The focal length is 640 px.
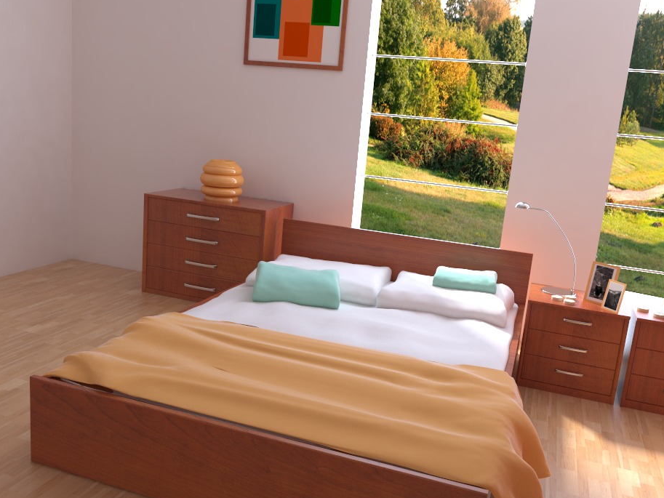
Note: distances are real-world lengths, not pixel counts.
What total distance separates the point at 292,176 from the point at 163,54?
118 cm

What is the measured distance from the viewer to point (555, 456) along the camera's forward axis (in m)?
2.42

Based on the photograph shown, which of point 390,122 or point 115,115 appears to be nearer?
point 115,115

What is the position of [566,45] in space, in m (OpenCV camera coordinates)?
(1.23, -1.07, 3.39)

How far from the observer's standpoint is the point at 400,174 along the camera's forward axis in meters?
5.85

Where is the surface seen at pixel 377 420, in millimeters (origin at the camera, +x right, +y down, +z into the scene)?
(132, 495, 1858)

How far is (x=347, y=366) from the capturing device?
2224mm

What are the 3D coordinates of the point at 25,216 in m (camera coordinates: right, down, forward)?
(-2.00, -0.21, 4.22)

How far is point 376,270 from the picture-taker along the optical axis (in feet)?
11.4

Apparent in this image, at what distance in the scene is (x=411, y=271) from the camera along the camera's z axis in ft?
11.8

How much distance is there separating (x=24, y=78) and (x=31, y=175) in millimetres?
611

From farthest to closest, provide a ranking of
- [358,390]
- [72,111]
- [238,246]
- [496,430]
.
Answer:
[72,111] → [238,246] → [358,390] → [496,430]

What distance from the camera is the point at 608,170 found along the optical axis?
3.42m

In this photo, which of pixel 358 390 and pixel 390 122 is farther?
pixel 390 122

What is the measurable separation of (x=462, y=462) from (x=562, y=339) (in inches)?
57.7

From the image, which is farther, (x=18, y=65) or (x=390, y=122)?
(x=390, y=122)

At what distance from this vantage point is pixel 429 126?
572 centimetres

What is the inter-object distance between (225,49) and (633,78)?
128 inches

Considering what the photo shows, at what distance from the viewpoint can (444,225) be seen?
5.85m

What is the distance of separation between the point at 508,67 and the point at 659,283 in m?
2.17

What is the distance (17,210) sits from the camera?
4.15 m

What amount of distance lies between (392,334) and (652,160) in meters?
3.51

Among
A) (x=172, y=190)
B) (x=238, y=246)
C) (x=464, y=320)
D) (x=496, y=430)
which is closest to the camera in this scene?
(x=496, y=430)
